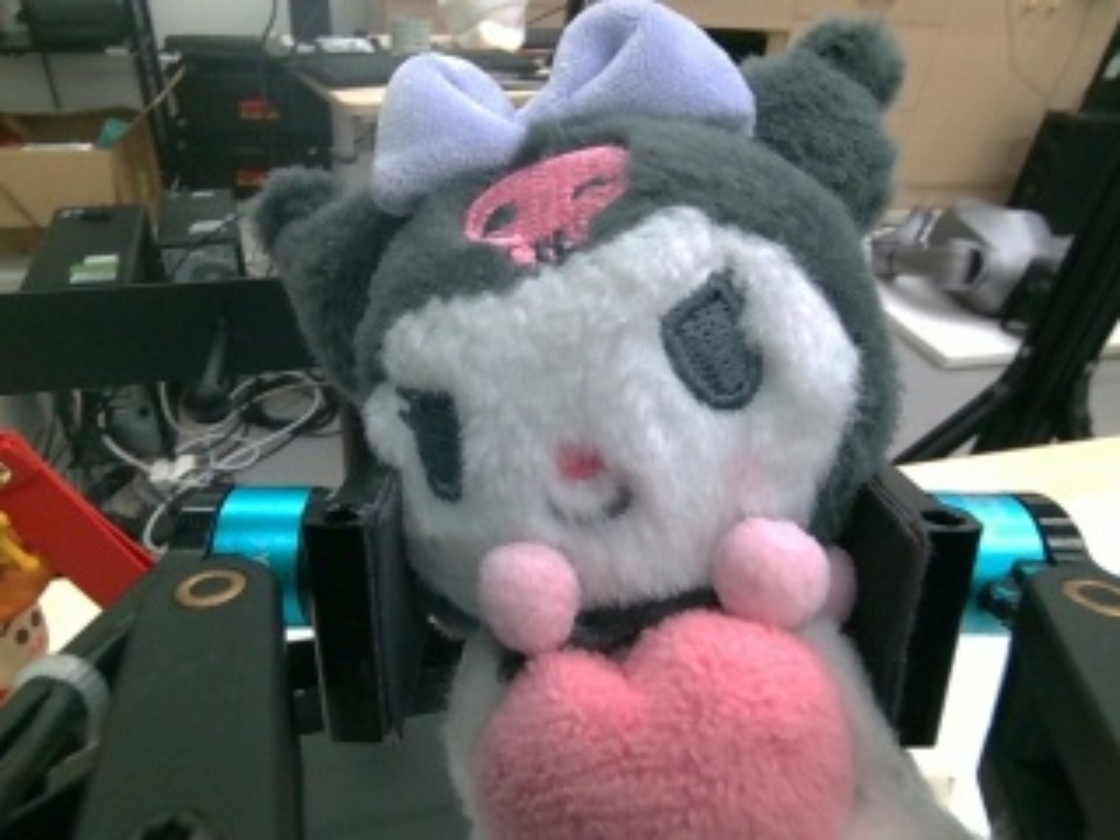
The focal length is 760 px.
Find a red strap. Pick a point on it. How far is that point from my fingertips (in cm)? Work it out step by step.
Where the fingertips would meet: pixel (597, 469), depth ≈ 11.4 cm
Red strap: pixel (85, 551), depth ≈ 19.7 cm
Ahead = object depth − fingertip depth = 19.7 − 11.4 = 8.3 cm
Right of the fingertips ≈ -12.6 cm
Down from the fingertips ≈ 2.7 cm
Total distance = √(ahead² + right² + down²) = √(8.3² + (-12.6)² + 2.7²) = 15.3 cm
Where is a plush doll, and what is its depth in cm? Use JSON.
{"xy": [586, 295], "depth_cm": 7.5}
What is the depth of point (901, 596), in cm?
7.4
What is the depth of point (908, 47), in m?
2.57
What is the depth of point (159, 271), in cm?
140.1
